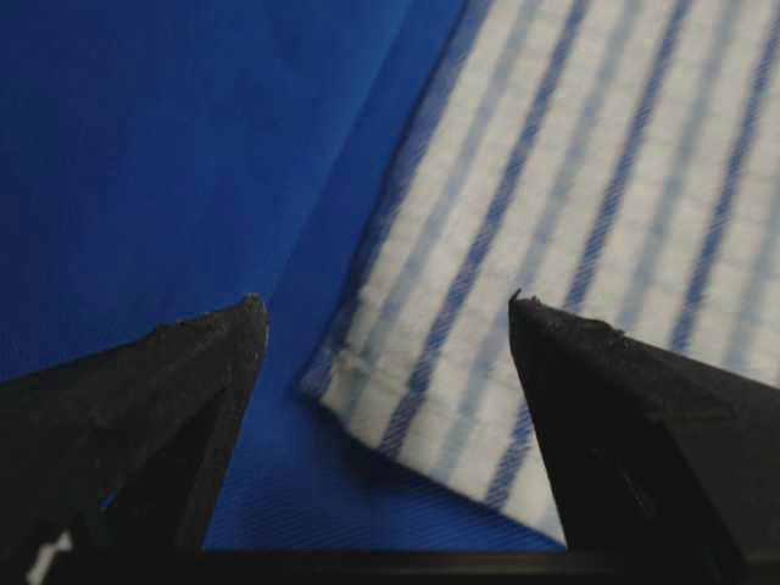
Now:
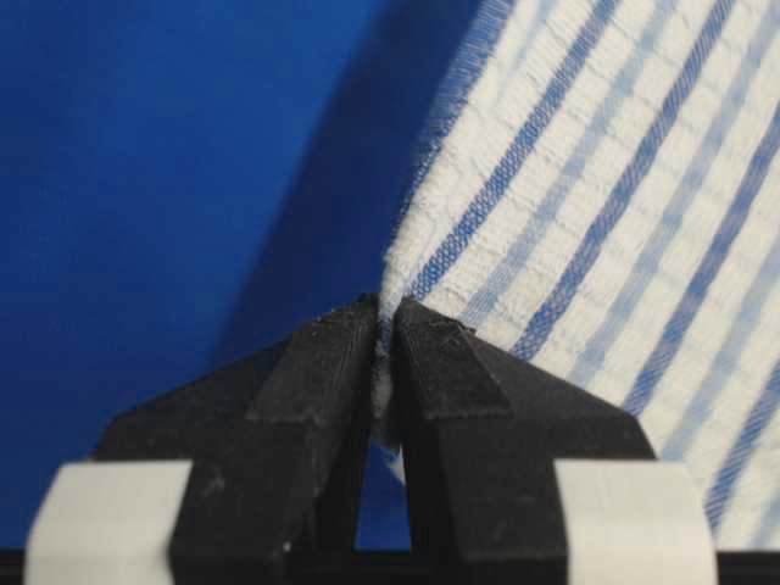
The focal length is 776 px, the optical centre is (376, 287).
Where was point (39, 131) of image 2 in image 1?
out of view
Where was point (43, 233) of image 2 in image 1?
out of view
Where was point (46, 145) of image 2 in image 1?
out of view
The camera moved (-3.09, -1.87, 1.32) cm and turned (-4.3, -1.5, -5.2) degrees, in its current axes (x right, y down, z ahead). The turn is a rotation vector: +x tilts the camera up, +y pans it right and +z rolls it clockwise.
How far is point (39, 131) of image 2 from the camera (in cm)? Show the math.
Match in image 1: out of view, so can't triangulate
Estimated depth ≈ 20.3 cm
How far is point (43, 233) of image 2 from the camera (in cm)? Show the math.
Match in image 1: out of view, so can't triangulate
Estimated depth ≈ 19.6 cm
